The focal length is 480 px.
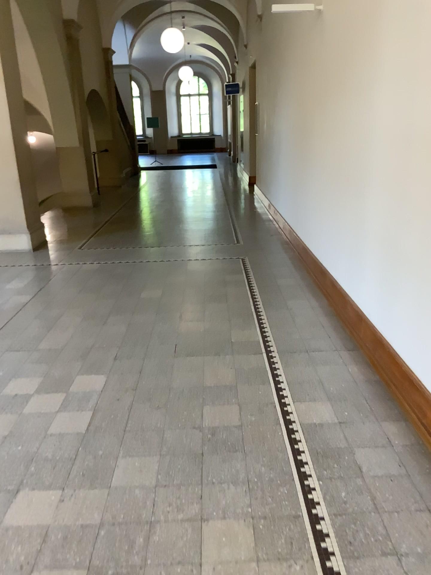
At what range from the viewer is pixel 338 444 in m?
2.29

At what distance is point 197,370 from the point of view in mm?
3033

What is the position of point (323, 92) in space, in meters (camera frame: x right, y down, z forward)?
(0.93, -1.62, 4.11)

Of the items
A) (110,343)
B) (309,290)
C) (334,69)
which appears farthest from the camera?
(309,290)

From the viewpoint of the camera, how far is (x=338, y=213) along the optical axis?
3.80 metres

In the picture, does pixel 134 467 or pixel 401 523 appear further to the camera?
pixel 134 467

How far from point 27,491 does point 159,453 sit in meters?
0.59

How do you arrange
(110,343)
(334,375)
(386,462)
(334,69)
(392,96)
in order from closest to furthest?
(386,462), (392,96), (334,375), (110,343), (334,69)

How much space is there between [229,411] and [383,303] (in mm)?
1150

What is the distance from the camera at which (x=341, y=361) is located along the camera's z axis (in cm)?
309

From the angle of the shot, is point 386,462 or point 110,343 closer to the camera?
point 386,462

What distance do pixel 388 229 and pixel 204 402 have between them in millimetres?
1447

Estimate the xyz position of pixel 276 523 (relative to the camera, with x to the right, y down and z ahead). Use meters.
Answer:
(0.24, 0.94, 1.86)

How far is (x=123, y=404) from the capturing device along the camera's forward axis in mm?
2688

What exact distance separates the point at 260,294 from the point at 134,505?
8.55 ft

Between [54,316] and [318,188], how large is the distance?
8.59 feet

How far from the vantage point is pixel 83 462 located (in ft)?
7.31

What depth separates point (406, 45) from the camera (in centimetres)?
242

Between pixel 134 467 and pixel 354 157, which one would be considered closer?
pixel 134 467

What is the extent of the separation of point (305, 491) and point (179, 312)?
2189 mm

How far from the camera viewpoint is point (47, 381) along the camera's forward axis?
294cm

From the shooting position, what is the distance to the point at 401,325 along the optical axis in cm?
265

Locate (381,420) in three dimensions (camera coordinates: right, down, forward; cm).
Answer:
(86, 71, 246)
